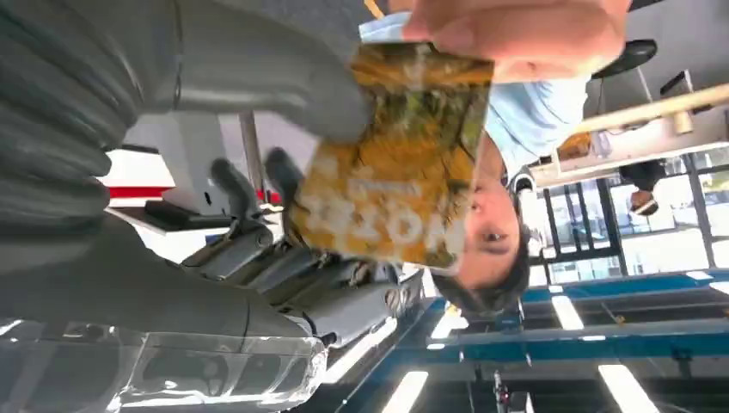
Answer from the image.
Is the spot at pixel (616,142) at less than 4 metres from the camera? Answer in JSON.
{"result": true}
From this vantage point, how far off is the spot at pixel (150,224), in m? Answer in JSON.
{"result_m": 1.17}
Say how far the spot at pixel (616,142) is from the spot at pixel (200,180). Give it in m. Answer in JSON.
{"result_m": 2.48}
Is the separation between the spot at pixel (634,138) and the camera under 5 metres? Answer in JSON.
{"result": true}
